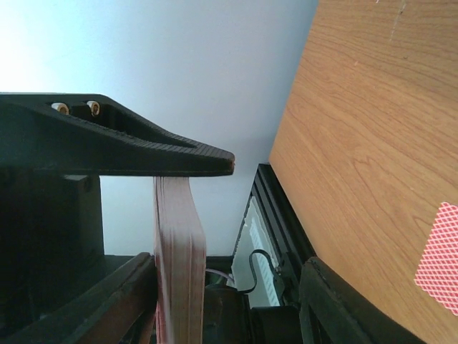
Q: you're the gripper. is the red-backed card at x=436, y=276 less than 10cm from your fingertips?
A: No.
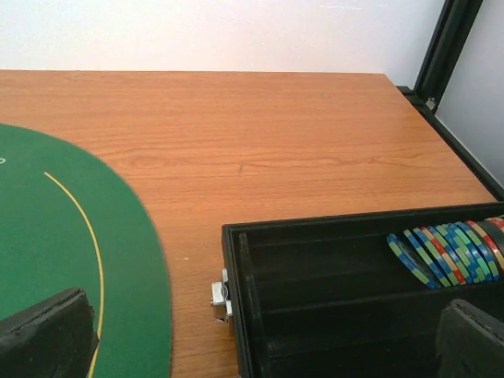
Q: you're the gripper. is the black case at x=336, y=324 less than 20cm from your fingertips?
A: Yes.
